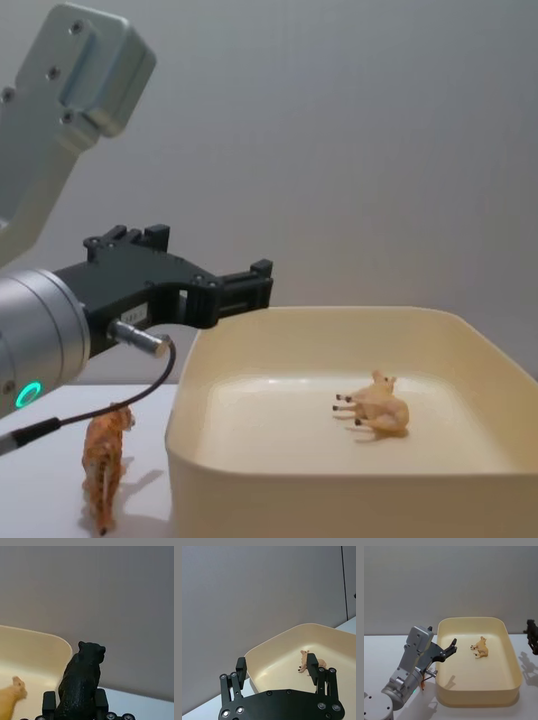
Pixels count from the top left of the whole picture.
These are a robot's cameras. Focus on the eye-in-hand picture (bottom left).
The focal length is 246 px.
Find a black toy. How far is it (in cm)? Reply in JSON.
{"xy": [79, 687], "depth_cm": 15.6}
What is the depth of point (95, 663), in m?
0.174
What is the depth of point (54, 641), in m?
0.383
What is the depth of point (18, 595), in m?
0.367
